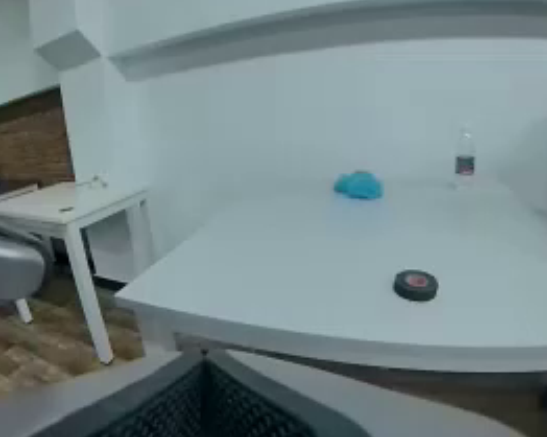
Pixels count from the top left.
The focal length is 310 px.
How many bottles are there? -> Just one
Tell me the distance from the viewpoint to the tape near (416, 285). -> I'd estimate 1.7 ft.
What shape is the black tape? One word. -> Round
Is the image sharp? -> No, the image is somewhat soft and blurry.
What is the depth value of the surface at (157, 80)? -> Roughly 5.1 ft.
